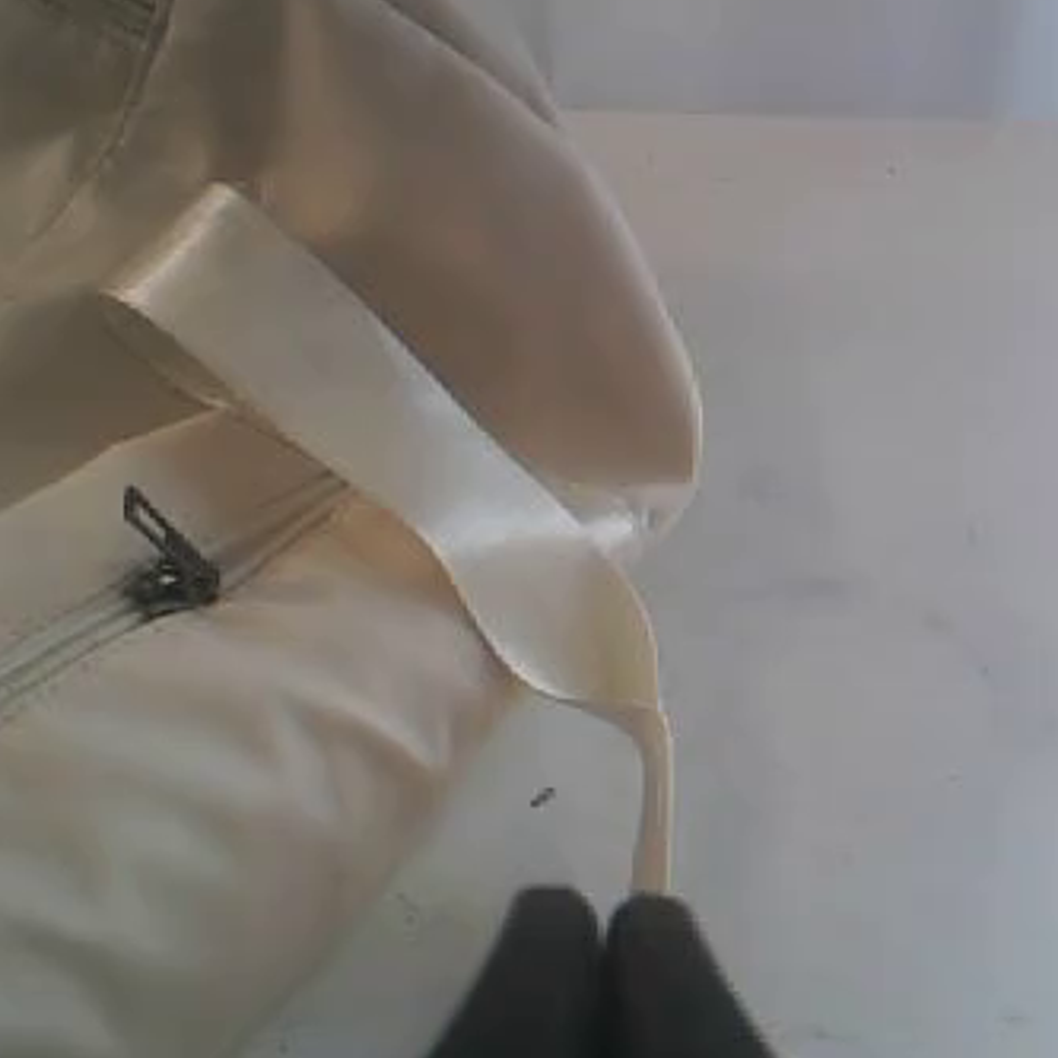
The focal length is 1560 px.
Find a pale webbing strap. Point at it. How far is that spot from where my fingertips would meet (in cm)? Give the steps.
Where the fingertips would meet: at (595, 1007), depth ≈ 12.0 cm
Pale webbing strap: at (236, 293), depth ≈ 32.3 cm
Ahead = object depth - fingertip depth = 32.3 - 12.0 = 20.3 cm
Right of the fingertips ≈ -7.5 cm
Down from the fingertips ≈ -9.3 cm
Distance = √(ahead² + right² + down²) = √(20.3² + (-7.5)² + (-9.3)²) = 23.6 cm
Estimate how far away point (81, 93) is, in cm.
34.5
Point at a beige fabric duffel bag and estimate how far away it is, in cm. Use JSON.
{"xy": [144, 389], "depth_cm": 33.6}
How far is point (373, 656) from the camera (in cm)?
29.4
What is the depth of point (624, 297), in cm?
34.0
